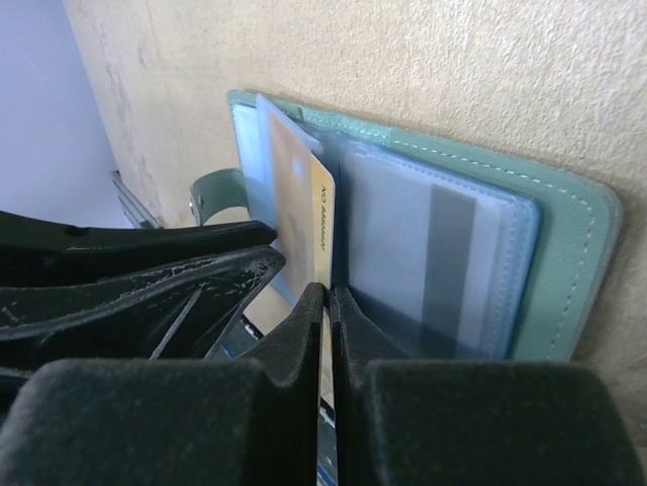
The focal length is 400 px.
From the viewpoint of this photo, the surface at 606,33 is six centimetres away.
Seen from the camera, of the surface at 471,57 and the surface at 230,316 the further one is the surface at 230,316.
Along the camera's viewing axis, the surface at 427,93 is ten centimetres out.
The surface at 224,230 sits seventeen centimetres from the camera.
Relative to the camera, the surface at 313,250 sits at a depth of fifteen centimetres.
